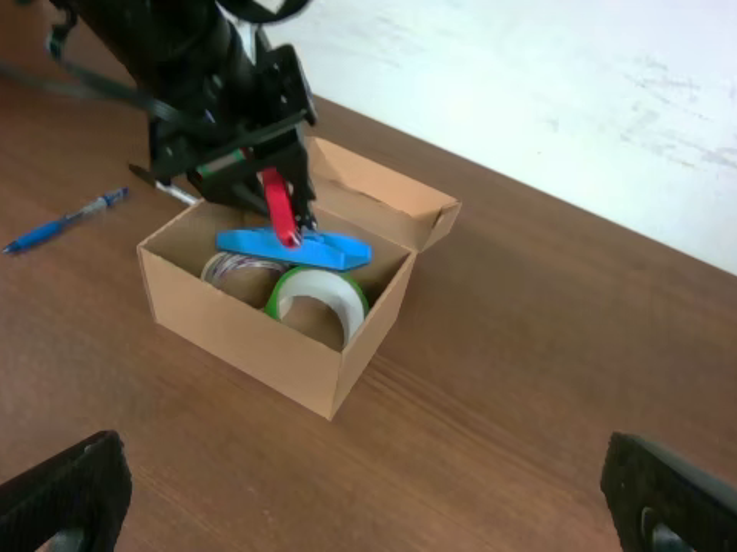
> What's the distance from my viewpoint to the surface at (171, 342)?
Maybe 18 inches.
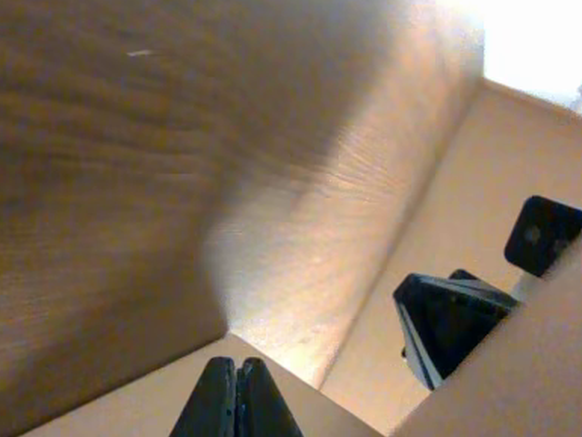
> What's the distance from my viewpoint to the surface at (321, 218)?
Maybe 13 inches.
